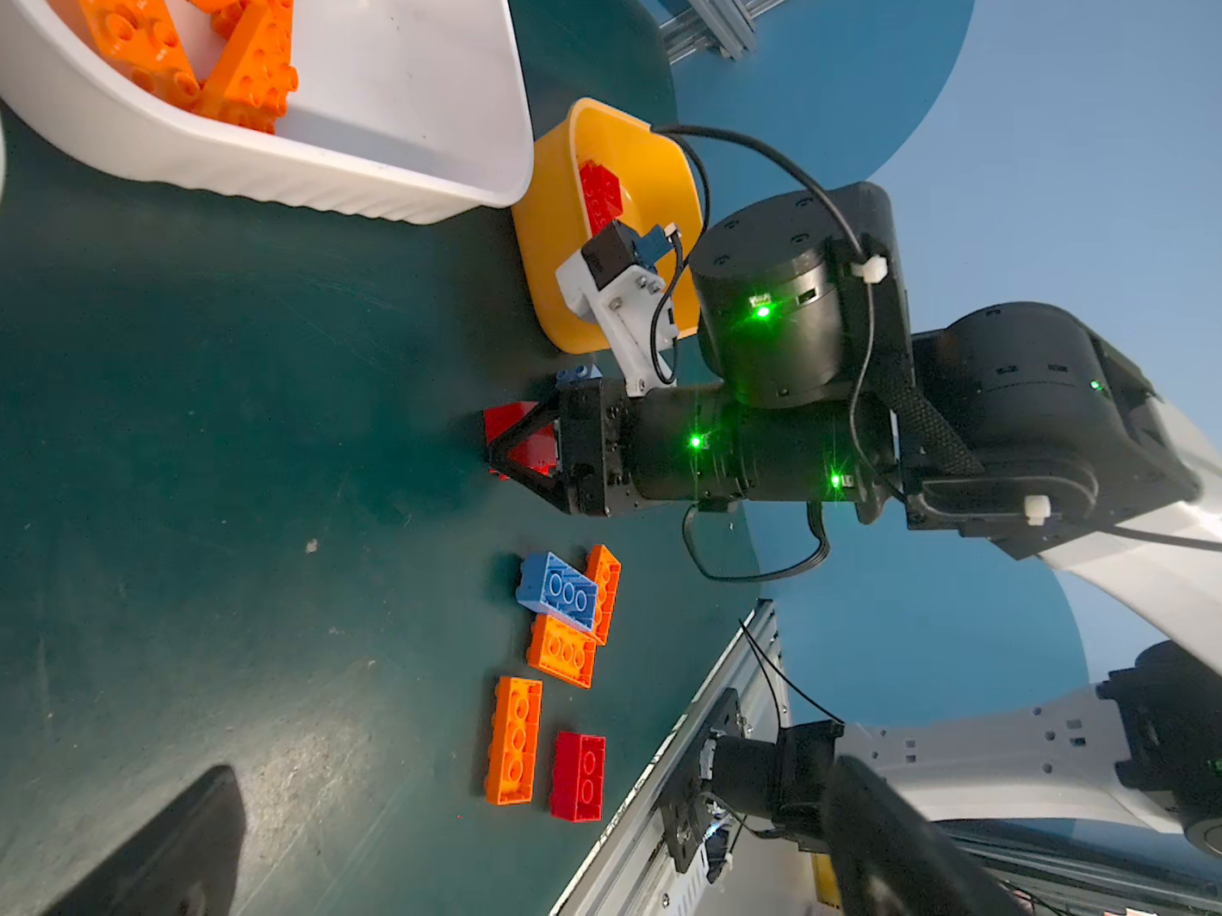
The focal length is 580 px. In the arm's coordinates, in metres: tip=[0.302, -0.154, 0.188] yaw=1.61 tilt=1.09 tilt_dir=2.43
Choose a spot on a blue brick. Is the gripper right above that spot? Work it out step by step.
Blue brick: pixel (553, 591)
Going straight down, the gripper lands at: (127, 671)
Offset right in the picture ≈ 0.230 m
Offset up in the picture ≈ 0.022 m
Picture right, in the arm's axes = (cos(yaw), sin(yaw)) = (cos(1.61), sin(1.61)) = (-0.039, 0.999)
Picture up, in the arm's axes = (-sin(yaw), cos(yaw)) = (-0.999, -0.039)
Move = offset right × picture right + offset up × picture up = 0.230 × (-0.039, 0.999) + 0.022 × (-0.999, -0.039) = (-0.031, 0.229) m
New position = tip + move = (0.302, -0.154) + (-0.031, 0.229) = (0.271, 0.075) m
Length of the move = √((-0.031)² + 0.229²) = 0.231 m
Lined up (within 0.02 m)? 0.231 ≥ 0.02, so no
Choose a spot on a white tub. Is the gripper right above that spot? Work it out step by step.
White tub: pixel (403, 139)
Going straight down, the gripper lands at: (127, 671)
Offset right in the picture ≈ 0.097 m
Offset up in the picture ≈ 0.258 m
Picture right, in the arm's axes = (cos(yaw), sin(yaw)) = (cos(1.61), sin(1.61)) = (-0.039, 0.999)
Picture up, in the arm's axes = (-sin(yaw), cos(yaw)) = (-0.999, -0.039)
Move = offset right × picture right + offset up × picture up = 0.097 × (-0.039, 0.999) + 0.258 × (-0.999, -0.039) = (-0.262, 0.087) m
New position = tip + move = (0.302, -0.154) + (-0.262, 0.087) = (0.040, -0.067) m
Length of the move = √((-0.262)² + 0.087²) = 0.276 m
Lined up (within 0.02 m)? 0.276 ≥ 0.02, so no
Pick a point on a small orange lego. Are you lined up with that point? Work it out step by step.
Small orange lego: pixel (512, 759)
Going straight down, the gripper lands at: (127, 671)
Offset right in the picture ≈ 0.202 m
Offset up in the picture ≈ -0.066 m
Picture right, in the arm's axes = (cos(yaw), sin(yaw)) = (cos(1.61), sin(1.61)) = (-0.039, 0.999)
Picture up, in the arm's axes = (-sin(yaw), cos(yaw)) = (-0.999, -0.039)
Move = offset right × picture right + offset up × picture up = 0.202 × (-0.039, 0.999) + (-0.066) × (-0.999, -0.039) = (0.058, 0.204) m
New position = tip + move = (0.302, -0.154) + (0.058, 0.204) = (0.360, 0.050) m
Length of the move = √(0.058² + 0.204²) = 0.212 m
Lined up (within 0.02 m)? 0.212 ≥ 0.02, so no
